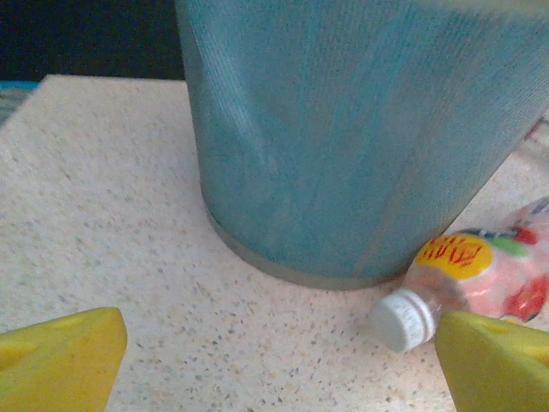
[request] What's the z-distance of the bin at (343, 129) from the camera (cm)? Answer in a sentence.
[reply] Relative to the camera, the bin at (343, 129) sits at a depth of 14.7 cm.
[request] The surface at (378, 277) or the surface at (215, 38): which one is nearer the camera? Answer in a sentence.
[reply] For the surface at (378, 277) versus the surface at (215, 38), closer to the camera is the surface at (215, 38).
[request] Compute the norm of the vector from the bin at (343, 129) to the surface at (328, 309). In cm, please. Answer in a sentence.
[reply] The distance separating the bin at (343, 129) and the surface at (328, 309) is roughly 13.4 cm.
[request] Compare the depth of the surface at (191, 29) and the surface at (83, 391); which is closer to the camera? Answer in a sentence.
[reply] In the comparison between the surface at (191, 29) and the surface at (83, 391), the closer to the camera is the surface at (83, 391).
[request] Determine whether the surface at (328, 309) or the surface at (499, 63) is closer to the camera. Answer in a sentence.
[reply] In the depth comparison of the surface at (328, 309) and the surface at (499, 63), the closer one is the surface at (499, 63).
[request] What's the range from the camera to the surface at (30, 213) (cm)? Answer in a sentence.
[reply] The image puts the surface at (30, 213) at a depth of 26.5 cm.
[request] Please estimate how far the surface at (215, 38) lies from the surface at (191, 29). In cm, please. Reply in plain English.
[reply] Straight-line distance, the surface at (215, 38) to the surface at (191, 29): 2.1 cm.
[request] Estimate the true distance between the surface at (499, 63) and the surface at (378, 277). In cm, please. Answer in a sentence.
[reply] The real-world distance between the surface at (499, 63) and the surface at (378, 277) is approximately 15.8 cm.
